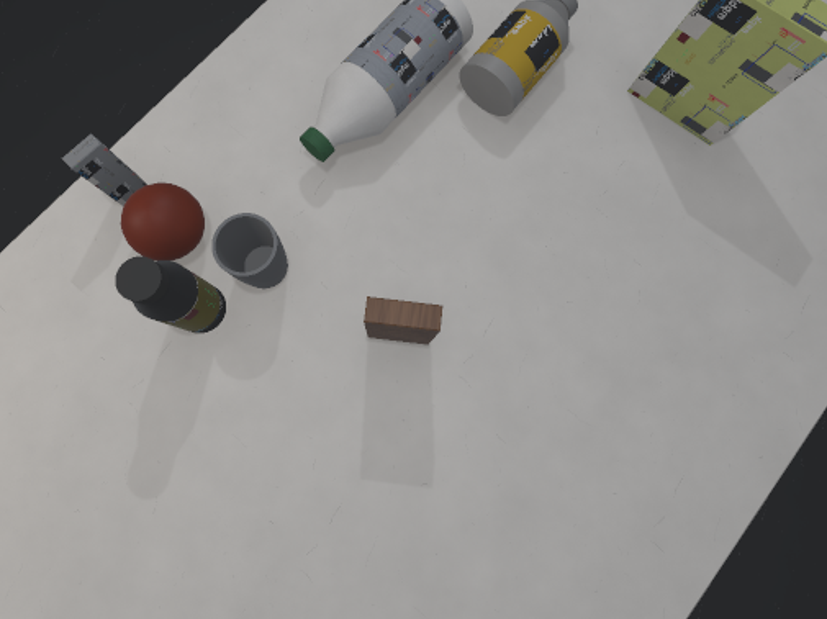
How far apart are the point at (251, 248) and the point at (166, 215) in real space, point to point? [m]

0.080 metres.

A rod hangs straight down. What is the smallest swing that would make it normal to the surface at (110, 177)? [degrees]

90°.

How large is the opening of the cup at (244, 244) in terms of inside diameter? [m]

0.044 metres.

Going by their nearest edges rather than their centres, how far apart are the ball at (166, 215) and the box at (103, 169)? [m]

0.021 metres.

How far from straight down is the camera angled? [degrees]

9°.

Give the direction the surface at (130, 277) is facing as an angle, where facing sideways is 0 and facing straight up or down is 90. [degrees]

90°.

